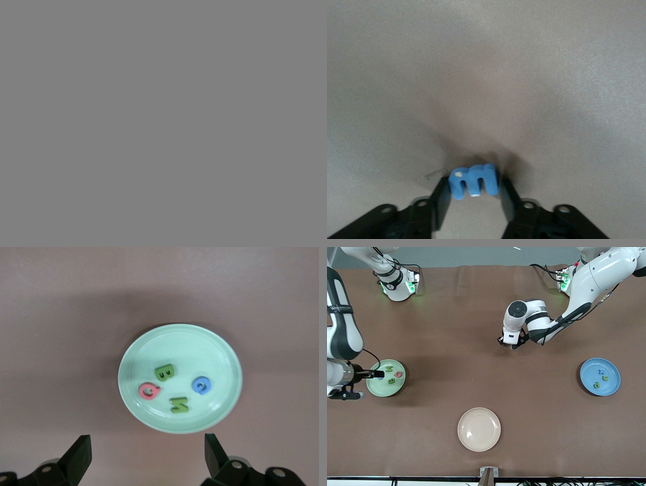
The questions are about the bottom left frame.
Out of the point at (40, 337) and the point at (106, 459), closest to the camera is the point at (40, 337).
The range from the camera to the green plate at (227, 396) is 32.5 cm.
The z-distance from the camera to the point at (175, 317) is 29.4 cm.
